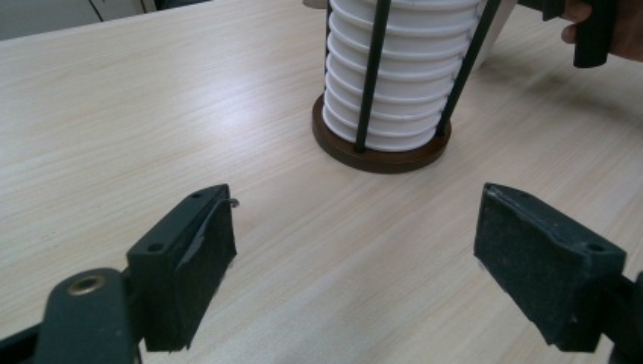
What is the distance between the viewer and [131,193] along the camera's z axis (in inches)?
8.22

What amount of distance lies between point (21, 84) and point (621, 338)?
412 millimetres

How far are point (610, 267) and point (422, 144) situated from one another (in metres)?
0.174

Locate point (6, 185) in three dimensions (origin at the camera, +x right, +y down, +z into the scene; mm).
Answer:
(-202, 2, 209)

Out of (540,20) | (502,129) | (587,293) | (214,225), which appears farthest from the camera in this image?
(540,20)

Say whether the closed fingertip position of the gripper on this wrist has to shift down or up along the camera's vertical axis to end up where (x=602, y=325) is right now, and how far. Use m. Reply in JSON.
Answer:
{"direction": "down", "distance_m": 0.021}

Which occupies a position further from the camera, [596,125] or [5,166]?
[596,125]

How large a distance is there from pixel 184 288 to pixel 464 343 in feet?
0.456

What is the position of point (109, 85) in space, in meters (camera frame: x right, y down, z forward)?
(-0.190, -0.087, 0.293)

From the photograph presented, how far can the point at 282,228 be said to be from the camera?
19.5 centimetres

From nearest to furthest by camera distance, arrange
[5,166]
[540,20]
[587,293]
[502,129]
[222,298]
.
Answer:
[587,293] → [222,298] → [5,166] → [502,129] → [540,20]

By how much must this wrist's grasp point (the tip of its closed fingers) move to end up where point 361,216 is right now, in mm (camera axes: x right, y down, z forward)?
(15, 13, 89)

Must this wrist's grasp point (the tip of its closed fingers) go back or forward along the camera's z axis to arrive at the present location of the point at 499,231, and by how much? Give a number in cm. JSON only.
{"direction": "back", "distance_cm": 2.6}

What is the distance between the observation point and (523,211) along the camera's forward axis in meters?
0.079

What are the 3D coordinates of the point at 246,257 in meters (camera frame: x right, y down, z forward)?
(-0.041, 0.041, 0.181)

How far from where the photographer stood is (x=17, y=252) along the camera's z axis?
17.8cm

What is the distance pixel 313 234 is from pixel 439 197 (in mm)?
87

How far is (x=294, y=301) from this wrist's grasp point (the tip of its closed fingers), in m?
0.077

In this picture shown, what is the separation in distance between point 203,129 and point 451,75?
0.591ft

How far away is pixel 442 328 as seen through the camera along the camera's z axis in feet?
0.520

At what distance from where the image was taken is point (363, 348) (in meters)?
0.151

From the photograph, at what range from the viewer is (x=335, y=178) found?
0.734 ft

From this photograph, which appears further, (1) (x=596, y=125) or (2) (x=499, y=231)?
(1) (x=596, y=125)

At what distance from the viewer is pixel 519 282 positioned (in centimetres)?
8.0

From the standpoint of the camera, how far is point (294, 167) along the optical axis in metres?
0.229

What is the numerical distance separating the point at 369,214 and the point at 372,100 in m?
0.069

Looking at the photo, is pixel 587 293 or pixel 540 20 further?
pixel 540 20
